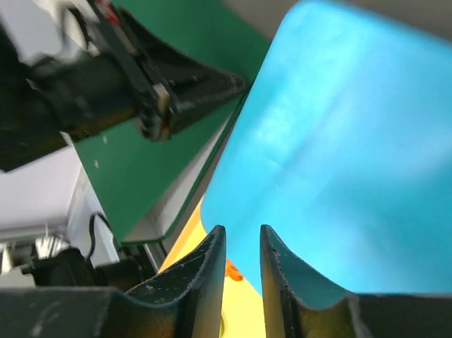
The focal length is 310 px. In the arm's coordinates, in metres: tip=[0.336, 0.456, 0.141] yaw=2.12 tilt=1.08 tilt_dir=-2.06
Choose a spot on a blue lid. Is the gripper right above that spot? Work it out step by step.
Blue lid: at (375, 156)
Going straight down, the gripper lands at: (305, 222)
Offset right in the picture ≈ 0.044 m
Offset up in the picture ≈ 0.038 m
Picture right, in the arm's axes = (cos(yaw), sin(yaw)) = (cos(2.12), sin(2.12)) = (-0.522, 0.853)
Picture up, in the arm's axes = (-sin(yaw), cos(yaw)) = (-0.853, -0.522)
Move = offset right * picture right + offset up * picture up = 0.044 * (-0.522, 0.853) + 0.038 * (-0.853, -0.522) = (-0.055, 0.018) m
New position = tip + move = (0.336, 0.456) + (-0.055, 0.018) = (0.281, 0.474) m
Distance to move = sqrt((-0.055)^2 + 0.018^2) = 0.058 m
Lined up (within 0.02 m)? 0.058 >= 0.02, so no
